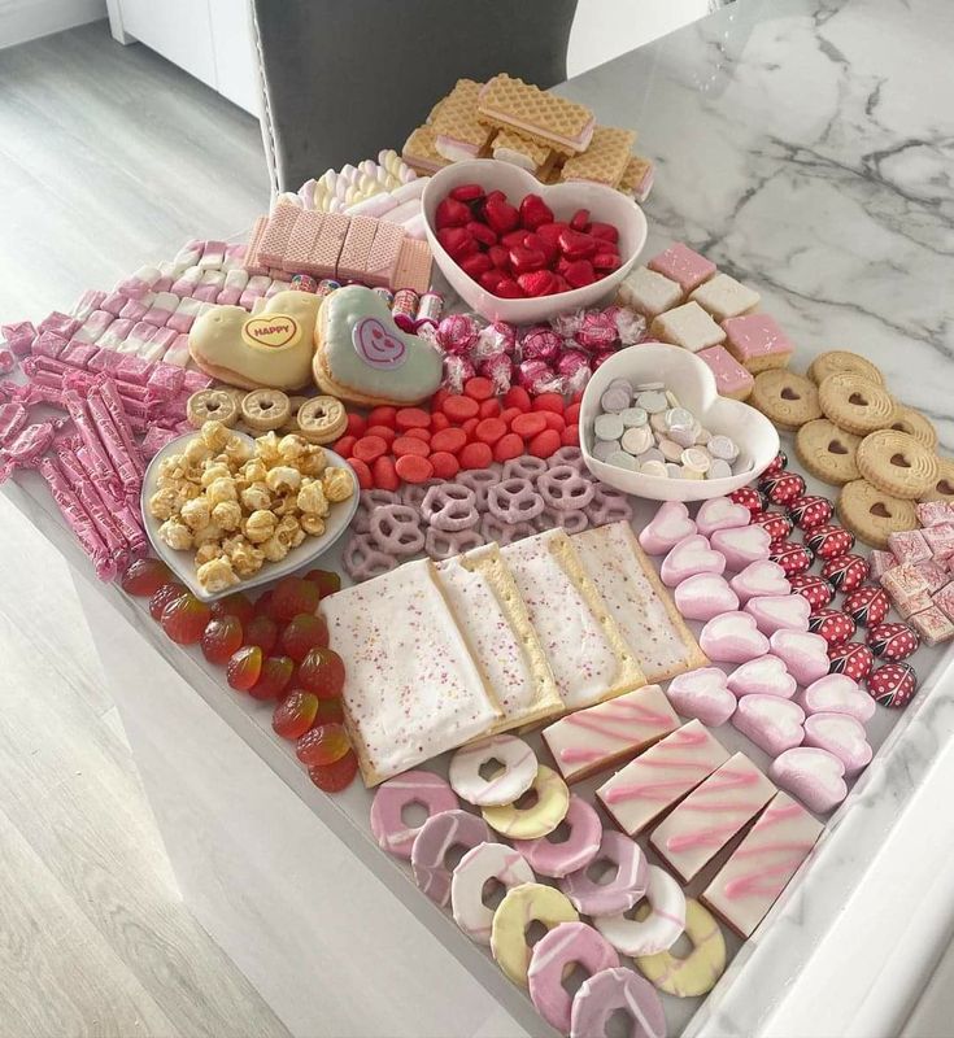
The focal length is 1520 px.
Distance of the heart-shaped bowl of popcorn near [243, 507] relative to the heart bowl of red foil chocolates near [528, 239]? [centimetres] ~32.1 centimetres.
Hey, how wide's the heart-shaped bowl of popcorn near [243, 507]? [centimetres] ~14.1 centimetres.
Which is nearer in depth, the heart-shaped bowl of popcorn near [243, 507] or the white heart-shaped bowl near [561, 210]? The heart-shaped bowl of popcorn.
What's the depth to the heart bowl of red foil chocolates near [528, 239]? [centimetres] ~114.9 centimetres.
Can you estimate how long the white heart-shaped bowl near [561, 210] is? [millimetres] ~168 millimetres.
